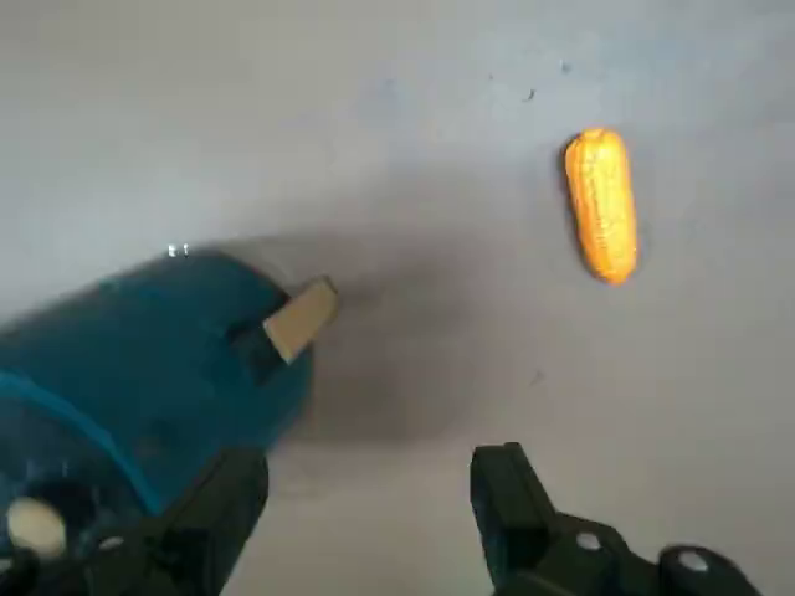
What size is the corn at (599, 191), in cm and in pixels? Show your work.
Real size ≈ 13.3 cm
Endpoints: (591, 129), (613, 284)
Apparent size = √((613 − 591)² + (284 − 129)²) = 157 px
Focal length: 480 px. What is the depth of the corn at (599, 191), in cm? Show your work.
Depth = focal length × real size / apparent size = 480 × 13.3 / 157 = 40.7 cm
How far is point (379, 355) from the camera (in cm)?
49.8
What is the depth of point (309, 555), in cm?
59.3
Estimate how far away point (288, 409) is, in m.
0.435
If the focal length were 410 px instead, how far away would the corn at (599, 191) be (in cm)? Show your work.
Depth = focal length × real size / apparent size = 410 × 13.3 / 157 = 34.7 cm
